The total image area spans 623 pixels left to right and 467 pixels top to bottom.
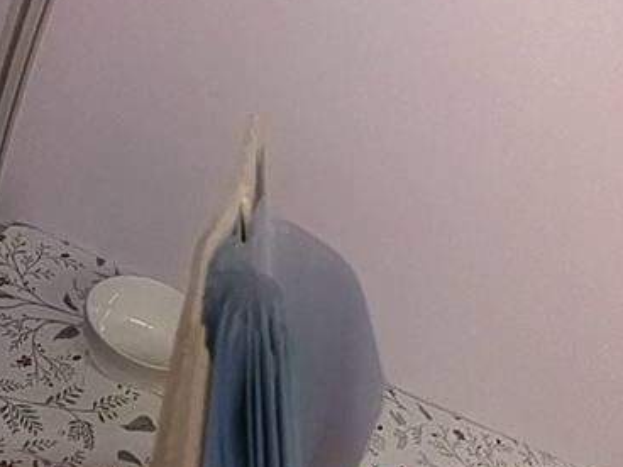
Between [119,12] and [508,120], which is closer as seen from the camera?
[119,12]

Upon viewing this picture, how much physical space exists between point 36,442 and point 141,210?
0.936ft

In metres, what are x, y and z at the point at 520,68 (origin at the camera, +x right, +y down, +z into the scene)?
(0.209, -0.166, 0.538)

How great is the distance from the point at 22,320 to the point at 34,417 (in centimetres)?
11.3

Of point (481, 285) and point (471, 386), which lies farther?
point (471, 386)

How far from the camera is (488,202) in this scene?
0.601 metres

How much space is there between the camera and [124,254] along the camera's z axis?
0.629 meters

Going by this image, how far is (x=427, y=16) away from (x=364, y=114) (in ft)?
0.378

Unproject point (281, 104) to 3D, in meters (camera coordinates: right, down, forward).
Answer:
(-0.028, -0.127, 0.555)

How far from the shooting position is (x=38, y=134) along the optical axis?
22.17 inches

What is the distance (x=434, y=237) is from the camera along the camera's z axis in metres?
0.620

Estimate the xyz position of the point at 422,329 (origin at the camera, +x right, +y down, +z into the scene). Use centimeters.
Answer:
(13.3, 11.2, 67.4)

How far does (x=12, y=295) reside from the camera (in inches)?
19.99

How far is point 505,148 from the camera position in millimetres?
574

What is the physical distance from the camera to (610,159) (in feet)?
1.892

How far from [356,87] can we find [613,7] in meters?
0.282

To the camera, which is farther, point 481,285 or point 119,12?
point 481,285

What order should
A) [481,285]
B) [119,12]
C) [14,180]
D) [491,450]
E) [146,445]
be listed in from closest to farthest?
[146,445] → [119,12] → [14,180] → [481,285] → [491,450]

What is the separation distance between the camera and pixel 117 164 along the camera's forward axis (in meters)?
0.581

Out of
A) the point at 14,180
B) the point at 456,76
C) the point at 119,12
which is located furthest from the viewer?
the point at 14,180

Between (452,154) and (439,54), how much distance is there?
0.341 feet

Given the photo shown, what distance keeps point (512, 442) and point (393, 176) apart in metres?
0.432

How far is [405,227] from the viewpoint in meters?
0.615
